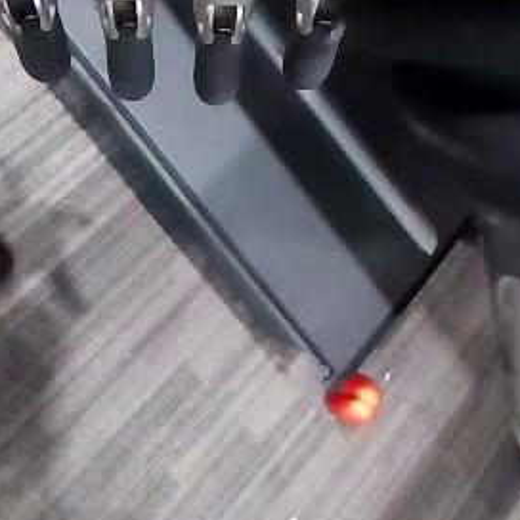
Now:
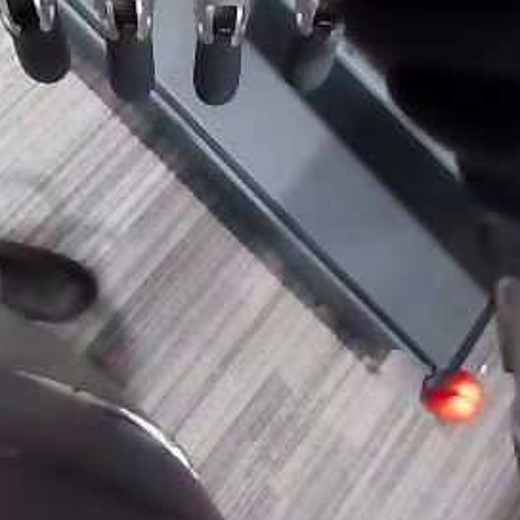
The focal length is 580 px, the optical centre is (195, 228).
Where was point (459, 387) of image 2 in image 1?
[360, 391]
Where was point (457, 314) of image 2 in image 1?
[359, 321]
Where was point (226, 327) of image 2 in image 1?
[142, 315]
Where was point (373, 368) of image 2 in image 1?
[282, 366]
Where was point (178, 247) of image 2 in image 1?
[102, 230]
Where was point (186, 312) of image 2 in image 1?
[103, 296]
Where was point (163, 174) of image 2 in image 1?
[94, 156]
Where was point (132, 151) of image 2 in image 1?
[64, 130]
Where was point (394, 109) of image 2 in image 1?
[323, 117]
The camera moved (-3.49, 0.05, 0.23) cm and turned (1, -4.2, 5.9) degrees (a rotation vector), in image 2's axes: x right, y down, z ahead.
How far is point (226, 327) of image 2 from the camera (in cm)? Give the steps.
Same point in image 1: (142, 315)
Lens distortion: small
Without the rotation = (142, 315) rotated by (-1, 4.2, -5.9) degrees = (194, 328)
Shift in x = 194 − 226 = -32 px
Pixels from centre = 194 − 195 = -1 px
Depth = (focal length × move right − pixels from centre × move ahead) / shift = (580 × (-3.49) − (-1) × 0.23) / (-32) = (-2024.2 − (-0.23)) / (-32) = -2023.97 / (-32) = 63.2 cm
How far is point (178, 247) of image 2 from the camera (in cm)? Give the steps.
Same point in image 1: (102, 230)
Lens distortion: small
Without the rotation = (102, 230) rotated by (-1, 4.2, -5.9) degrees = (146, 247)
Shift in x = 146 − 178 = -32 px
Pixels from centre = 146 − 195 = -49 px
Depth = (focal length × move right − pixels from centre × move ahead) / shift = (580 × (-3.49) − (-49) × 0.23) / (-32) = (-2024.2 − (-11.27)) / (-32) = -2012.93 / (-32) = 62.9 cm
